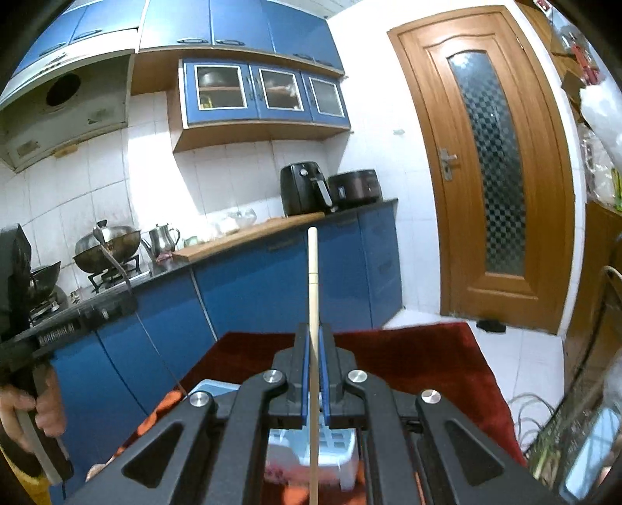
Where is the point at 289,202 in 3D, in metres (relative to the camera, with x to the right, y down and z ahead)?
(-0.121, -0.362, 1.244)

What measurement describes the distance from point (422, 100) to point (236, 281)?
4.461ft

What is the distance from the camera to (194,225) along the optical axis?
3.677ft

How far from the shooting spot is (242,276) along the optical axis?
2.638ft

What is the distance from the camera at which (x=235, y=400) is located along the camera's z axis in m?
0.06

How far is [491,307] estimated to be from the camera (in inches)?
44.11

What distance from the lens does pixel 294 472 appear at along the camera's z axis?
0.18 metres

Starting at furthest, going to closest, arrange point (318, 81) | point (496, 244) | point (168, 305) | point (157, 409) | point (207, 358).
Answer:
point (318, 81) > point (496, 244) > point (168, 305) > point (207, 358) > point (157, 409)

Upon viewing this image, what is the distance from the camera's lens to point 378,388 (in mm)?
68

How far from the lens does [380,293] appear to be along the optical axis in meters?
1.42

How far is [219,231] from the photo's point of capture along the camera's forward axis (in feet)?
3.05

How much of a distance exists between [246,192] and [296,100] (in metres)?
0.61

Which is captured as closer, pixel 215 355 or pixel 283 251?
pixel 215 355

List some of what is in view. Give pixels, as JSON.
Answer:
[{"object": "pale wooden chopstick", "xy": [313, 295]}]

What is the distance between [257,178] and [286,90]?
564 mm

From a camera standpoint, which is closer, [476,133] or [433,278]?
[476,133]

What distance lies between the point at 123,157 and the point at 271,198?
92.5cm

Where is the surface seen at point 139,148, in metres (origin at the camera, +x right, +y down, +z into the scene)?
(-0.871, -0.610, 0.853)
